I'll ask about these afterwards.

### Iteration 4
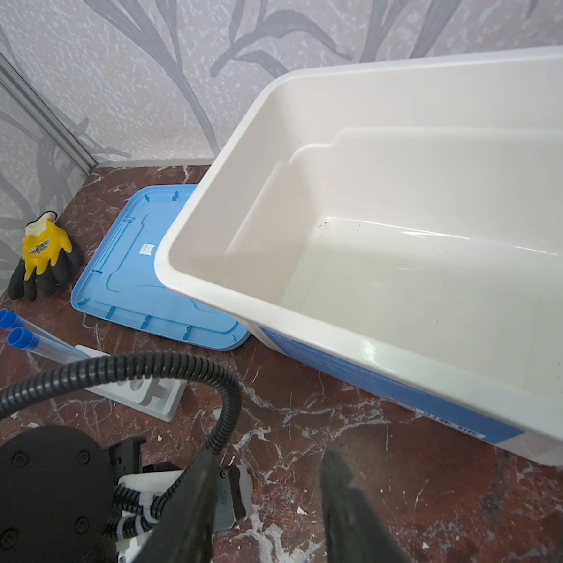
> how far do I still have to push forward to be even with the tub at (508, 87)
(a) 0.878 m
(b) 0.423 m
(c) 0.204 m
(c)
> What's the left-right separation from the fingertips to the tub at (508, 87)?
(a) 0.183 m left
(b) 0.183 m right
(b)

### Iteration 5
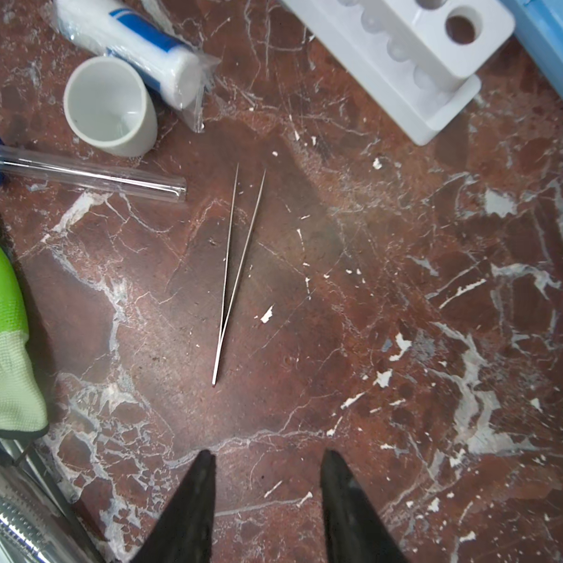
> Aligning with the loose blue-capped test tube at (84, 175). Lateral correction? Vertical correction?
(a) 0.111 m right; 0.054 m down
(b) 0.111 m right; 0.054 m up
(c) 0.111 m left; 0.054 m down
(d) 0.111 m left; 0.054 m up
(d)
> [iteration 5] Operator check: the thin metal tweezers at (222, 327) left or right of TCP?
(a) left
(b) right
(a)
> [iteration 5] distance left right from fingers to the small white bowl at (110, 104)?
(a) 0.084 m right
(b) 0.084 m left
(b)
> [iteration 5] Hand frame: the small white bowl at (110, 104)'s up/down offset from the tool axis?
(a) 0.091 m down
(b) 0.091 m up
(b)
